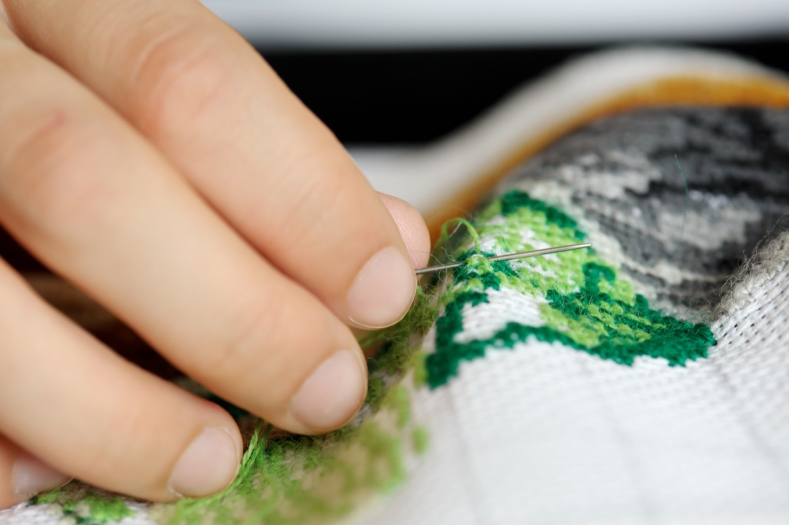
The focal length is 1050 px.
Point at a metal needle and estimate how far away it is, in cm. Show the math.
Pixel: (507, 256)
Edges: (415, 271), (591, 244)
Size in pixels = √((591 - 415)² + (271 - 244)²) = 178 px
Real size ≈ 2.5 cm
Distance from the camera = focal length · real size / size in pixels = 1050 · 2.5 / 178 = 14.7 cm
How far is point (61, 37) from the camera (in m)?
0.142
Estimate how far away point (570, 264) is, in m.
0.156
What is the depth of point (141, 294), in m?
0.129
